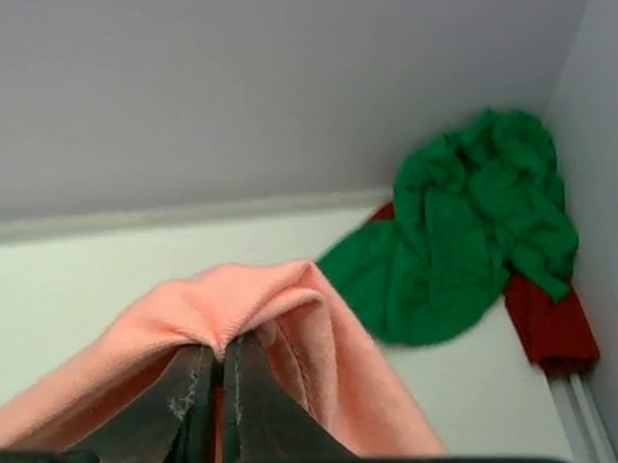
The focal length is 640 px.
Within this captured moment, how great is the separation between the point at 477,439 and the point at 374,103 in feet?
1.302

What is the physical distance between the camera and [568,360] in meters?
0.725

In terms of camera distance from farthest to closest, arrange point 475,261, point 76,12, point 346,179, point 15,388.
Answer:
point 346,179 → point 475,261 → point 15,388 → point 76,12

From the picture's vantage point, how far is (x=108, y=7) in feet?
2.124

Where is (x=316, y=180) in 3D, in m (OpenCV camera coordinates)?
(0.008, -0.068, 0.869)

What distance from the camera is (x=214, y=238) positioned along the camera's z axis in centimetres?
85.7

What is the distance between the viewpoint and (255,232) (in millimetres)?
862

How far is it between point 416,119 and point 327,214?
0.174 meters

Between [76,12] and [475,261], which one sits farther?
[475,261]

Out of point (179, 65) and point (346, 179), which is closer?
point (179, 65)

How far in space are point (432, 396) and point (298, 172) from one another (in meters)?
0.334

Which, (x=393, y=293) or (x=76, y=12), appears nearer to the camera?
(x=76, y=12)

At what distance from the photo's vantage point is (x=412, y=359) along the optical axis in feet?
2.425

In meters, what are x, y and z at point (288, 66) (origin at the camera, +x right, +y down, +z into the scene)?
(-0.024, -0.185, 0.724)

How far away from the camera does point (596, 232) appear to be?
75.4cm

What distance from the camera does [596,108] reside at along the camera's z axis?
2.420 ft

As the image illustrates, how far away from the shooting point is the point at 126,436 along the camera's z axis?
0.080 meters

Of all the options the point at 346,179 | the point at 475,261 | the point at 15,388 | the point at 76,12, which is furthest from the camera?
the point at 346,179

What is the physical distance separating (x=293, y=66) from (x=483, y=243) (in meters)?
0.314

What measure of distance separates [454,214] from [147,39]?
422 millimetres

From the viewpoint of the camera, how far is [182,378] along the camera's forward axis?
0.341ft

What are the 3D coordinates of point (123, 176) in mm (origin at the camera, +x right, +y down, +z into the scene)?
(-249, -74, 834)

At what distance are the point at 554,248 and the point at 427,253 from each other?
0.476 feet
